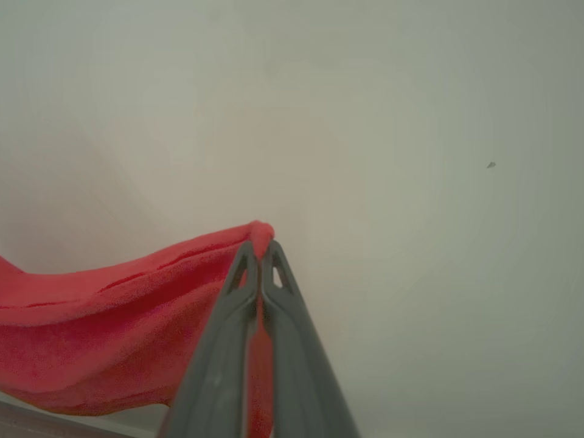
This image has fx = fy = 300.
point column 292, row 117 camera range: 28.5 cm
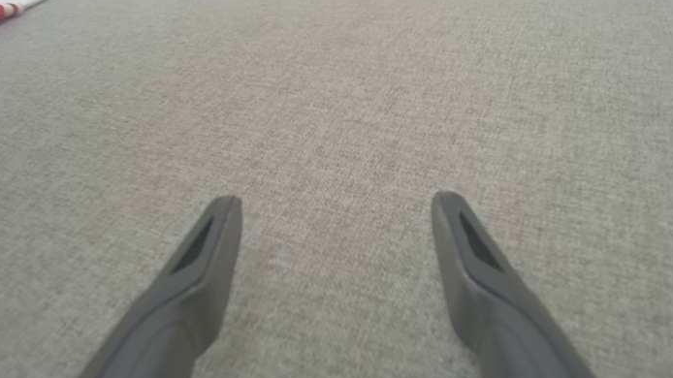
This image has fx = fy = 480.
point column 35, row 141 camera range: 17.1 cm
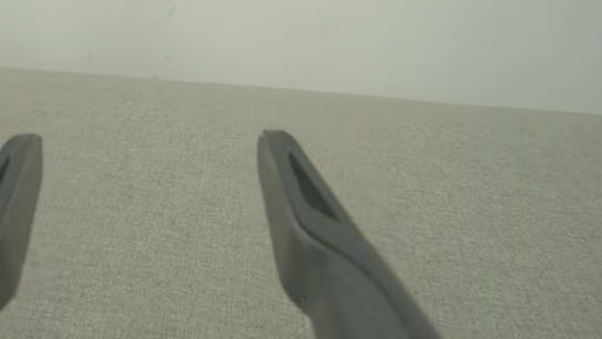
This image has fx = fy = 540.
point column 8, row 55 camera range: 66.2 cm
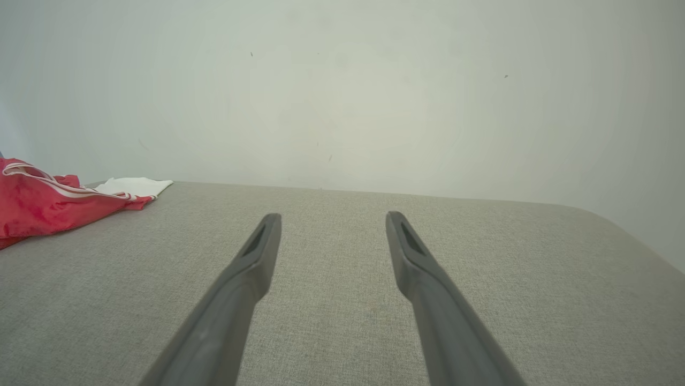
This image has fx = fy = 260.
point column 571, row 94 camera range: 54.1 cm
